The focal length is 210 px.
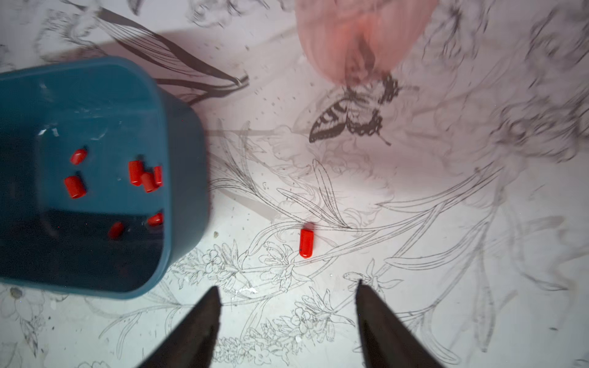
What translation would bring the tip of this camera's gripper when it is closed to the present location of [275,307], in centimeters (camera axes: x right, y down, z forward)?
(-1.4, 6.3, 10.2)

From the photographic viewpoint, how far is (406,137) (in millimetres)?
167

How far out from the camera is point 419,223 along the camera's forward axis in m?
0.17

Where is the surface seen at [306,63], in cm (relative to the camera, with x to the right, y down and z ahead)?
(1.5, -9.6, 18.1)

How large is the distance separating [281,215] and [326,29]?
156mm

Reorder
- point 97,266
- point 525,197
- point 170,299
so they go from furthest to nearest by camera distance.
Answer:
1. point 170,299
2. point 97,266
3. point 525,197

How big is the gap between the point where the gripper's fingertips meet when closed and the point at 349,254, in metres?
0.10

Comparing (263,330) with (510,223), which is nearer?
(510,223)

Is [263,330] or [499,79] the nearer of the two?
[499,79]

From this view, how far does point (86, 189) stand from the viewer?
0.23 m

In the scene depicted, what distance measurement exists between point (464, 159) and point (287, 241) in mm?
156

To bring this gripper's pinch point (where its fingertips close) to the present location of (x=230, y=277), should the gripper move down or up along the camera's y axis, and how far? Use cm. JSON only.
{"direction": "down", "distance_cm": 4.0}

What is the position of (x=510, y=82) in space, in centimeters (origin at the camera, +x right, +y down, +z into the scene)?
(16.2, -6.6, 15.1)

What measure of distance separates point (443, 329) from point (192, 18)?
1.125 ft

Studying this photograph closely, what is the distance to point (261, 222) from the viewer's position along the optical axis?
0.20 m

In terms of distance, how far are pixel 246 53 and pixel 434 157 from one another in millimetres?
183

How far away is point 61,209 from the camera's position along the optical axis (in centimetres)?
24.2

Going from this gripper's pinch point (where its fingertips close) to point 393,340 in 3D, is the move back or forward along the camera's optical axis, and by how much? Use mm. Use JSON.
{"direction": "back", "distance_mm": 30}

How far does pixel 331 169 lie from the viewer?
18.1 centimetres

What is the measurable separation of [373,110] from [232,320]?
0.23 metres

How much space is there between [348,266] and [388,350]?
0.12 metres

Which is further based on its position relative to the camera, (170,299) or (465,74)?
(170,299)

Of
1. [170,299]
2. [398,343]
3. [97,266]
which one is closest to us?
[398,343]

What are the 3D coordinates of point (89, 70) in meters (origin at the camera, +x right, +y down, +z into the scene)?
(-0.151, -0.077, 0.155)

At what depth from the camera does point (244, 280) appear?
20.3cm

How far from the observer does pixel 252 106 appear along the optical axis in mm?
193

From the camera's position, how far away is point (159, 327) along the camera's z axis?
227 mm
